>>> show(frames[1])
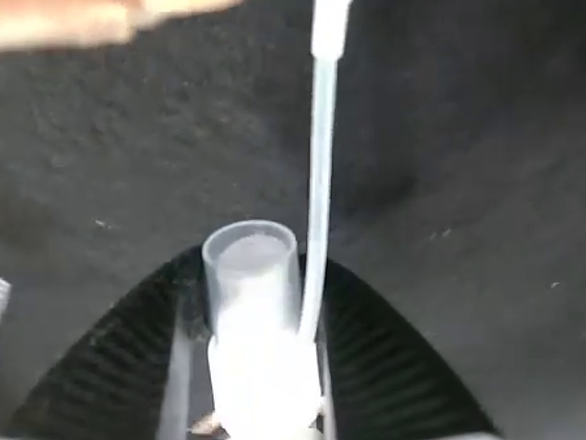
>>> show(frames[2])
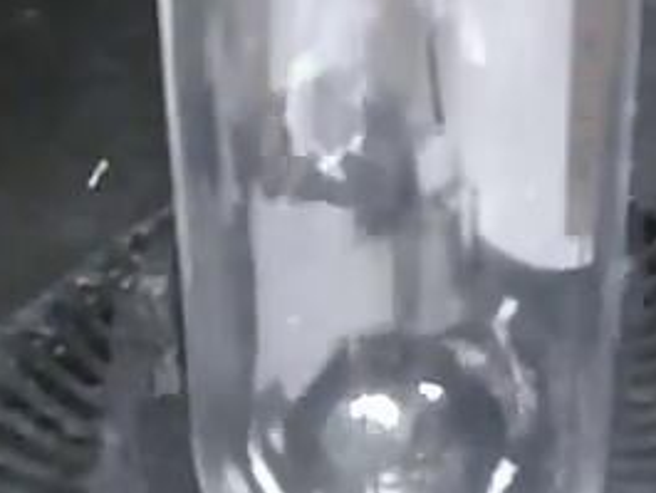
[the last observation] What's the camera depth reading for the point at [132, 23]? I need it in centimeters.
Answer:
12.0
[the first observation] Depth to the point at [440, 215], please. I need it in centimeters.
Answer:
14.7
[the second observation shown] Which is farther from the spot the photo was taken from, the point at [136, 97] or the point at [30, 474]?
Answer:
point at [136, 97]
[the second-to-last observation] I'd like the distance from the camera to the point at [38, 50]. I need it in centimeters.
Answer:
11.1
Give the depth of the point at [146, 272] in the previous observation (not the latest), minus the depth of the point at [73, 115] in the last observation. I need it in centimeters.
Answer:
4.5
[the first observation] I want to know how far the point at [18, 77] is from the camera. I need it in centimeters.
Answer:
11.6
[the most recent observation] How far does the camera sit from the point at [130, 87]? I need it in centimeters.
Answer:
12.3
